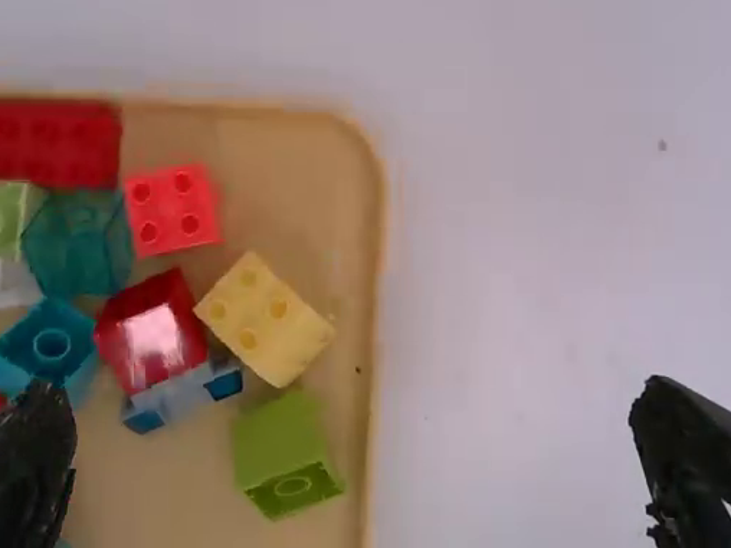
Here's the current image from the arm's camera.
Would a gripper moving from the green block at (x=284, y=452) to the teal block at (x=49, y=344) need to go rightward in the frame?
No.
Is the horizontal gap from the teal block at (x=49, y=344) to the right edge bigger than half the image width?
Yes.
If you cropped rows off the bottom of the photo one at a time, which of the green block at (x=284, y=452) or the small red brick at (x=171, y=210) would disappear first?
The green block.
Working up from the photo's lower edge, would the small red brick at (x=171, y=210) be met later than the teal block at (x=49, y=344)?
Yes.
